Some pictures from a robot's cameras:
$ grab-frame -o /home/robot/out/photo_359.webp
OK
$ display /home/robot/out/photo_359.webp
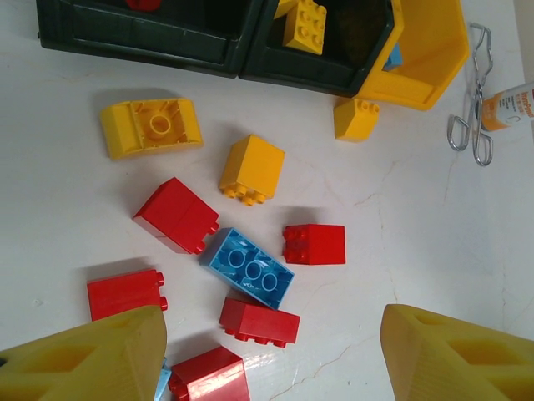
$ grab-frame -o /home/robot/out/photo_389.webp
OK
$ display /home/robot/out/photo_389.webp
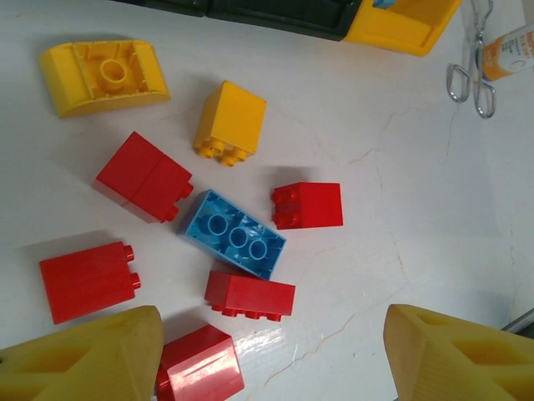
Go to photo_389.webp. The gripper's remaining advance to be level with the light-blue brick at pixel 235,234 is 111 mm.
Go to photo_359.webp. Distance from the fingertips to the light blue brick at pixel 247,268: 149 mm.
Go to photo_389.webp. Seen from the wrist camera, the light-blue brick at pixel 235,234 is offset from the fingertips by 23 mm left.
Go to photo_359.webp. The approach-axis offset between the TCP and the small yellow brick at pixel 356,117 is 239 mm.
